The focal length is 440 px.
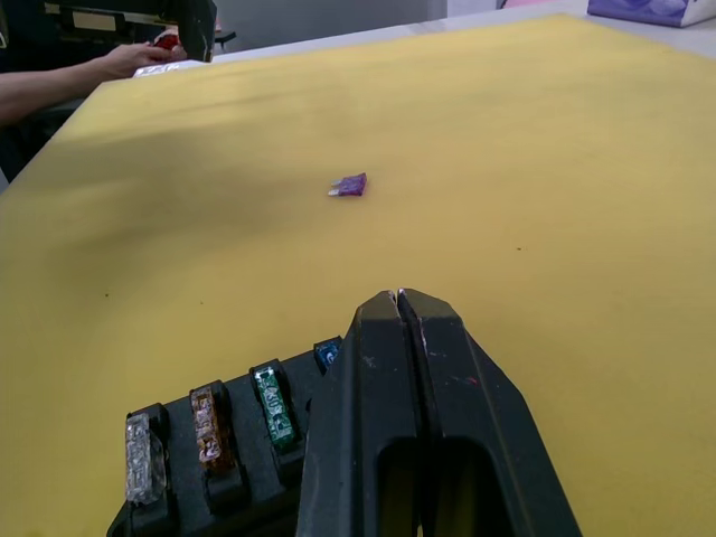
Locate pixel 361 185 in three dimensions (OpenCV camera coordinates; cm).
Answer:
(0.2, -4.2, 22.5)

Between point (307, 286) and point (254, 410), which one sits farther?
point (307, 286)

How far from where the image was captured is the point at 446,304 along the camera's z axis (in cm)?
8.8

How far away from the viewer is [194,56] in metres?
0.200

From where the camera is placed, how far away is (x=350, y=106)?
316 millimetres

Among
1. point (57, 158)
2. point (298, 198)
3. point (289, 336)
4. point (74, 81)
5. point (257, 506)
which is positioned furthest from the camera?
point (74, 81)

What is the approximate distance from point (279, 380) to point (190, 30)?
17.1 cm

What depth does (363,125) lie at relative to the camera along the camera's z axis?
0.286 metres

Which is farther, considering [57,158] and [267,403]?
[57,158]

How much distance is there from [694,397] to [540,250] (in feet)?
0.236

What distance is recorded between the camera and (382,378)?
0.219 feet

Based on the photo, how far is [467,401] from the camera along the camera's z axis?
0.206 feet

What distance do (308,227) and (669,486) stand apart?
156 millimetres

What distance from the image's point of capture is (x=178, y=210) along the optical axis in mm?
228

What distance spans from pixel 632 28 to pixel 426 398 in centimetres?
55.8

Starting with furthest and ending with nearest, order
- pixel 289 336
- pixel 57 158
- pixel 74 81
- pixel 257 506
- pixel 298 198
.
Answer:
pixel 74 81, pixel 57 158, pixel 298 198, pixel 289 336, pixel 257 506

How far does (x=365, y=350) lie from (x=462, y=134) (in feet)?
0.718

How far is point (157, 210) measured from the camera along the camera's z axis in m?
0.230

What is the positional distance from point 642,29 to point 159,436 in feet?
1.875

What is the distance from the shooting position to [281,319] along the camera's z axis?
0.523 feet

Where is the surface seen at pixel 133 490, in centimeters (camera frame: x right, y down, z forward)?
(-4.6, 4.6, 9.0)

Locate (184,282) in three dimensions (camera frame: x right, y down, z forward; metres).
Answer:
(-0.072, 0.006, 0.182)

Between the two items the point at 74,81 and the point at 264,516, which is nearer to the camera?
the point at 264,516
